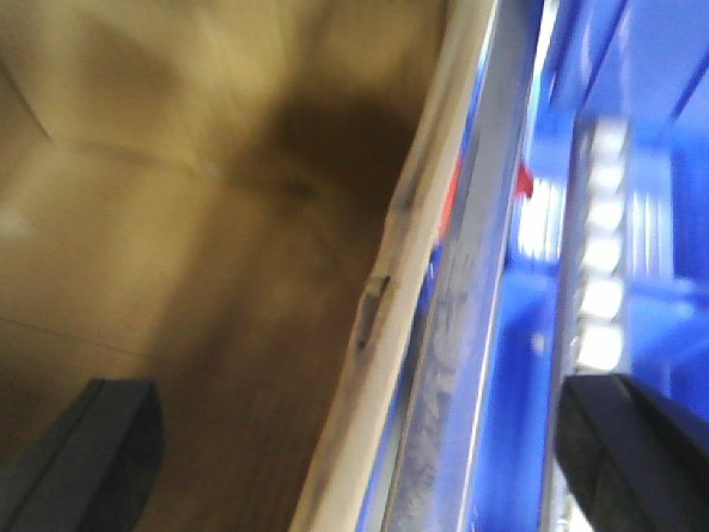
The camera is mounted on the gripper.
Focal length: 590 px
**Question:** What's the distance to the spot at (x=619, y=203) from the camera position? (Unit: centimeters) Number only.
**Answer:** 41.7

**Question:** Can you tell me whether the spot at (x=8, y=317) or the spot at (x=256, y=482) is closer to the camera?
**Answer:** spot at (x=256, y=482)

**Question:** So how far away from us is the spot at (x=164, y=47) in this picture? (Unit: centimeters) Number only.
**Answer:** 33.2

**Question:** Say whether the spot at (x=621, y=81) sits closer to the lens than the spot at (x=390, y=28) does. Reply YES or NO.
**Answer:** NO

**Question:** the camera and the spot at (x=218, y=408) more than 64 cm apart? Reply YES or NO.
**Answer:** NO

